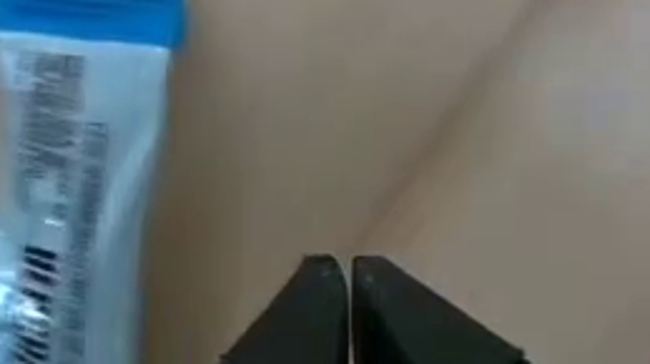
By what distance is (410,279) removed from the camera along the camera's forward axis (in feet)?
0.323

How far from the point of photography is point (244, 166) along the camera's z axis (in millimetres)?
146

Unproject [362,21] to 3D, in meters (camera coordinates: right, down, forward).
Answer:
(0.007, -0.029, 0.144)

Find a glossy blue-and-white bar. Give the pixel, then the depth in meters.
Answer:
(61, 232), 0.135 meters

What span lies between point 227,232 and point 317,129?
25 millimetres

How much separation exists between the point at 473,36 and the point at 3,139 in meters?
0.087

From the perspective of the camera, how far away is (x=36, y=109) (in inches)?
5.21

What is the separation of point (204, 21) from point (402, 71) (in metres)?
0.037

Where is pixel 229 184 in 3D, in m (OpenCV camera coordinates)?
(-0.017, 0.000, 0.147)

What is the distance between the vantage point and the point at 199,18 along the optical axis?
5.70 inches

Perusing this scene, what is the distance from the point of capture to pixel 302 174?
14.6 cm

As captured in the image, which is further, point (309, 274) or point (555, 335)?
point (555, 335)

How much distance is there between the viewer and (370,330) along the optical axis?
89 millimetres

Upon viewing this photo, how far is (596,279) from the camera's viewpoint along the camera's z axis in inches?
5.76

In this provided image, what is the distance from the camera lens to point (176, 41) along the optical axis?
5.68 inches

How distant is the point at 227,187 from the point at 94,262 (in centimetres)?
2.7

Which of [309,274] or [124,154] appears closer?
[309,274]
